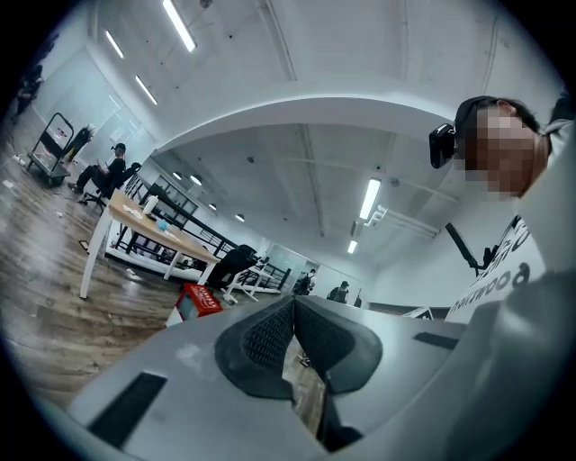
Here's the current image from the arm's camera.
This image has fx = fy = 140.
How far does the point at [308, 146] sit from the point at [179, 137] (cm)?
285 cm
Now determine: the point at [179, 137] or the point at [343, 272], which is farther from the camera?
the point at [343, 272]
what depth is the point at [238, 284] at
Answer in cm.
341 cm
